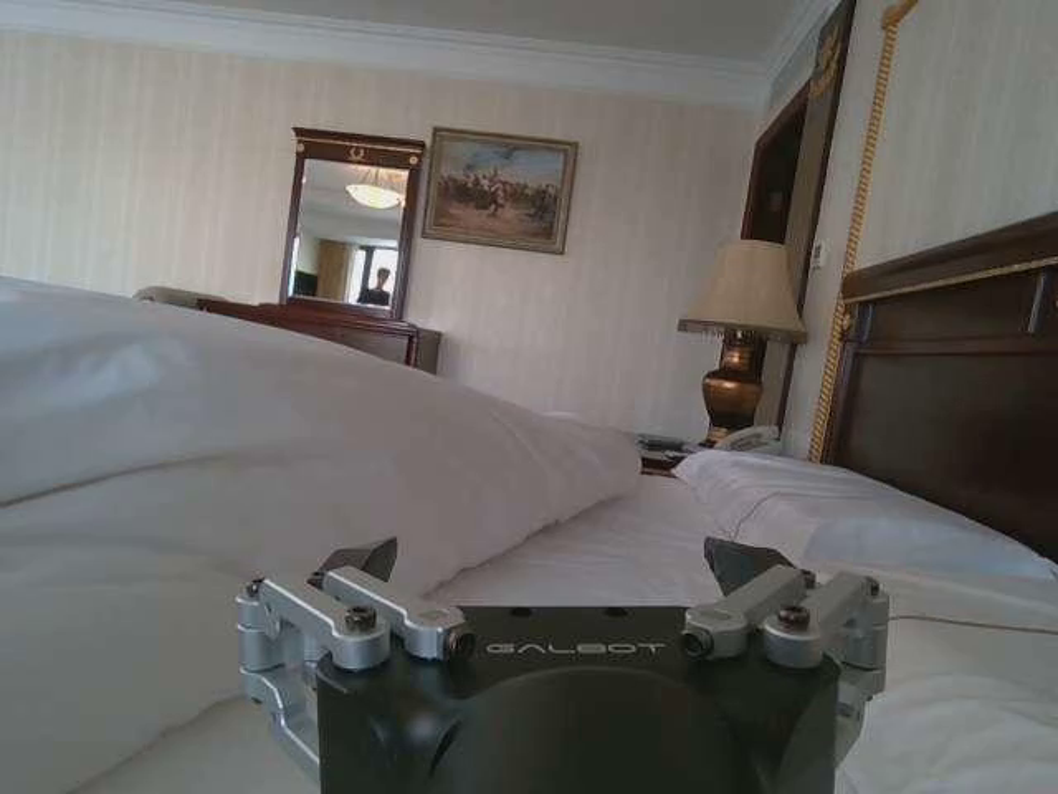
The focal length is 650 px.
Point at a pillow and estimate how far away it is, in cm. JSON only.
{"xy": [817, 513], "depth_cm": 98.7}
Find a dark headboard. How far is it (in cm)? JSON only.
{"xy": [946, 401], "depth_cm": 126.1}
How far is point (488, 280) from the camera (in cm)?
358.7
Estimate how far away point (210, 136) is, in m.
3.666
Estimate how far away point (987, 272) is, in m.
1.152
